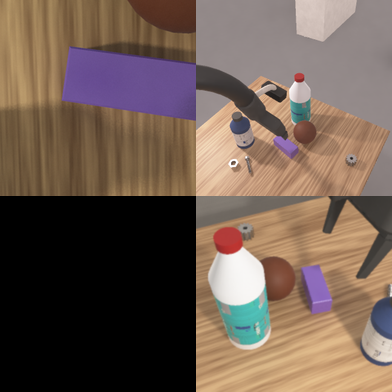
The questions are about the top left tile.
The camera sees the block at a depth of 18.7 cm.
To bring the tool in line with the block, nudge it right.
